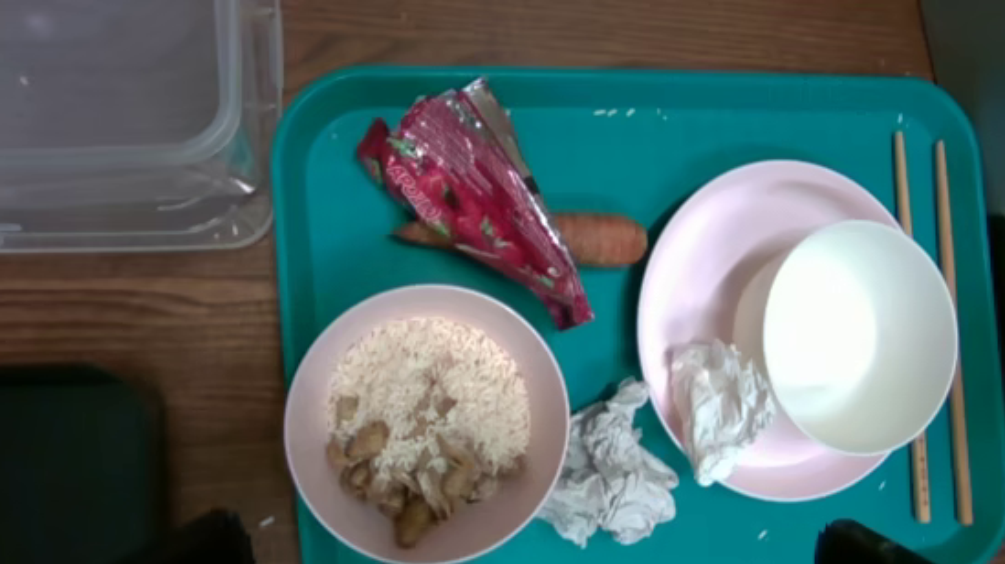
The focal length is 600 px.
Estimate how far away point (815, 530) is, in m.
0.347
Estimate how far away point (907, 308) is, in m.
0.335
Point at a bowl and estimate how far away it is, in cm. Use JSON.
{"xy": [489, 520], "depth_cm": 27.1}
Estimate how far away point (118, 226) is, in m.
0.265
